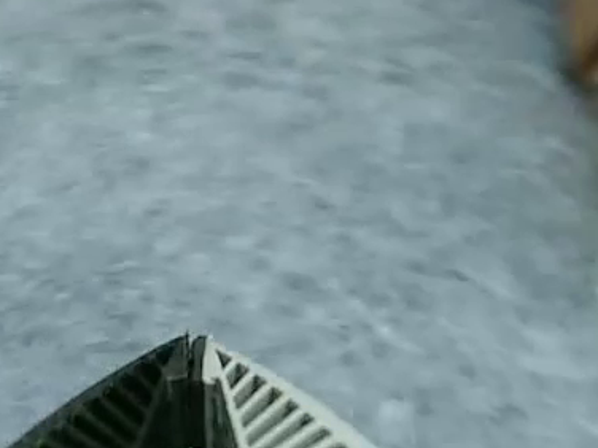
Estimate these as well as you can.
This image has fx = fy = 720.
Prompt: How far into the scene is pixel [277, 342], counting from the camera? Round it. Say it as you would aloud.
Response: fifteen centimetres

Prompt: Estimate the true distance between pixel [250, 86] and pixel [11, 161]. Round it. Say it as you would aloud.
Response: six centimetres

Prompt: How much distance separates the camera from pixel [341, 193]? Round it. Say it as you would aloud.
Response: fifteen centimetres

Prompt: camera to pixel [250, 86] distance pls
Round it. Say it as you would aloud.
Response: sixteen centimetres

